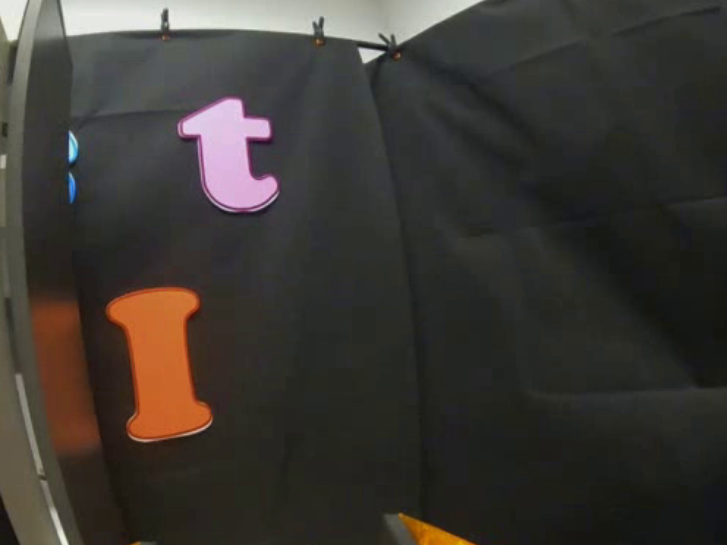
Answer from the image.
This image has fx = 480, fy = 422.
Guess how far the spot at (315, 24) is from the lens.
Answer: 47.3in.
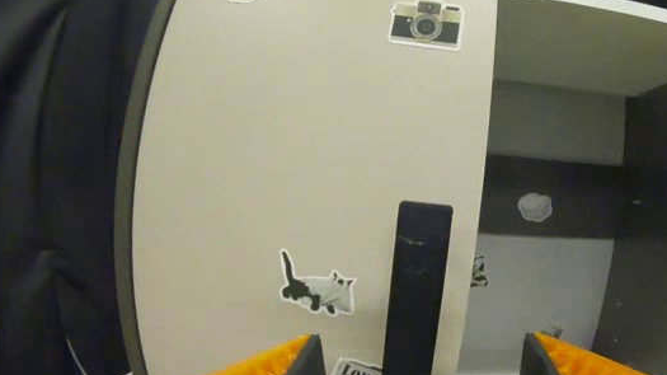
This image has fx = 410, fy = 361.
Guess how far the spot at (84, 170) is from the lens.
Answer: 21.1in.
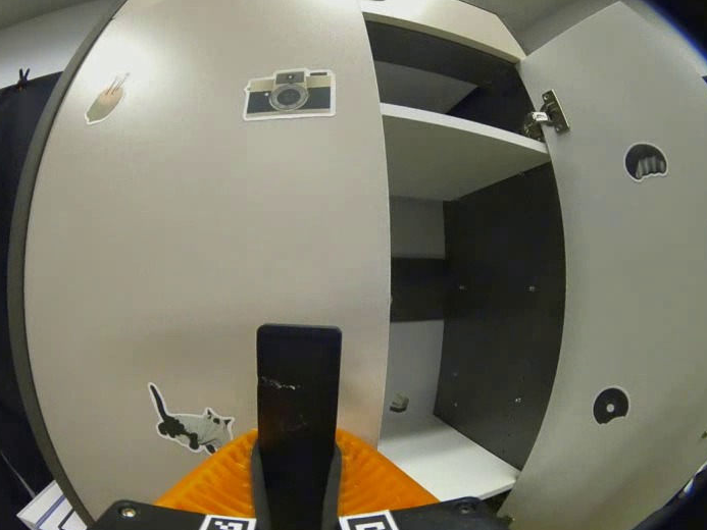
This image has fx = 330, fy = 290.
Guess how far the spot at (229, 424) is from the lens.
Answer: 6.4in.
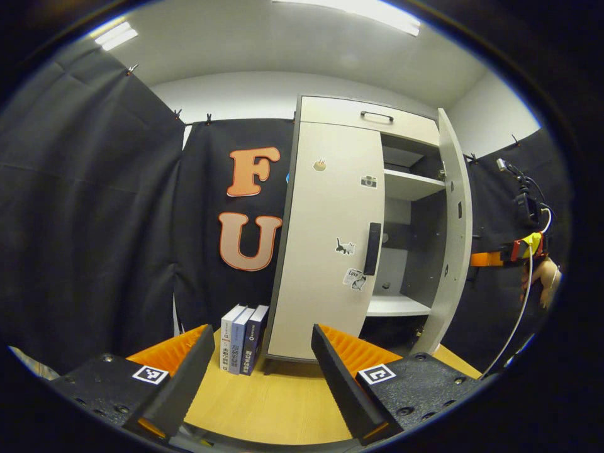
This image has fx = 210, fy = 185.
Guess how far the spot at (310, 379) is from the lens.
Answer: 21.3in.
